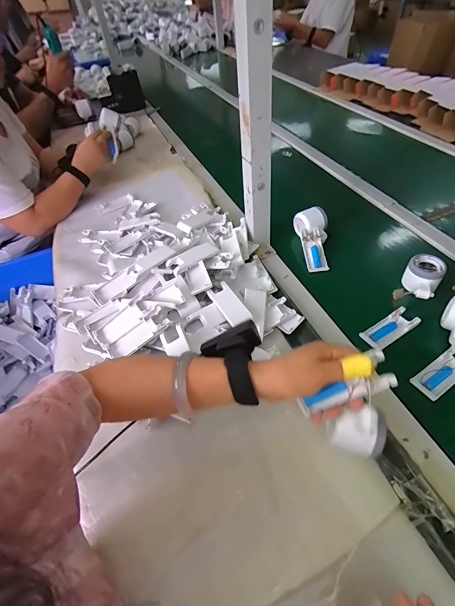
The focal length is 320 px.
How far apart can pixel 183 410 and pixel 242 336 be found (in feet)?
0.35

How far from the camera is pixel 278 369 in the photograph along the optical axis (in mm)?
333

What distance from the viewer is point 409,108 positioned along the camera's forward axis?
110.8 cm

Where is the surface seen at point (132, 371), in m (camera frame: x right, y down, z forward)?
(-0.106, 0.077, 0.356)

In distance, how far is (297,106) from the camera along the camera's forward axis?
1.89m

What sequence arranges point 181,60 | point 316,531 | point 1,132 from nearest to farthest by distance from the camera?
1. point 316,531
2. point 1,132
3. point 181,60

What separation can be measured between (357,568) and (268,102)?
61.3 centimetres

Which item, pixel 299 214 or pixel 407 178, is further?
pixel 407 178

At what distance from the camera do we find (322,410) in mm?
363

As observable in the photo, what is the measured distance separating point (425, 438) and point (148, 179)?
2.976 feet

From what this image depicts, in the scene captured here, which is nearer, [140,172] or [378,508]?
[378,508]

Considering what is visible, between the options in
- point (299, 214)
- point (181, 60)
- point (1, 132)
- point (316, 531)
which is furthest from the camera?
point (181, 60)

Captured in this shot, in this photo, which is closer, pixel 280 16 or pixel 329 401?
pixel 329 401

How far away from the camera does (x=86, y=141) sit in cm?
83.4

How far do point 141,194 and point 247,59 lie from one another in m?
0.52

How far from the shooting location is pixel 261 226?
65.0cm

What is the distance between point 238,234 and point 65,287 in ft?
1.19

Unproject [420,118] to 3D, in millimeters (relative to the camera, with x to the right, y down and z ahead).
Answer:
(639, -609, 1047)

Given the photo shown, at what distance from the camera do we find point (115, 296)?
57.0cm

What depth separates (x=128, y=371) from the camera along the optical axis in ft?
1.16

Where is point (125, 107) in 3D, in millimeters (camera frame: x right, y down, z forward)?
(-432, -831, 1344)

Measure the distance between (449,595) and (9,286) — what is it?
995 millimetres

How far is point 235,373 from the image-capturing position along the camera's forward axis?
341 mm
